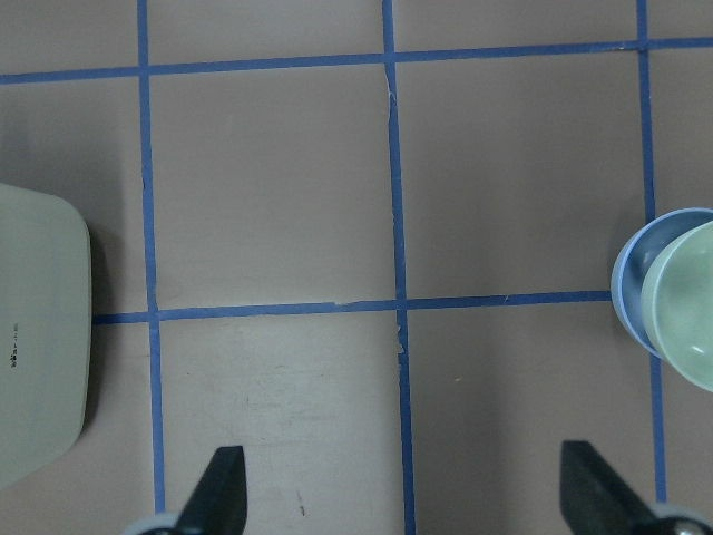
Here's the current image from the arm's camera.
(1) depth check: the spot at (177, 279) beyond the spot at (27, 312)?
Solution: Yes
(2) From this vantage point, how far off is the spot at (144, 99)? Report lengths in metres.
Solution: 0.502 meters
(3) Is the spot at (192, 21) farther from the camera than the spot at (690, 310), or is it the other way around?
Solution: The spot at (192, 21)
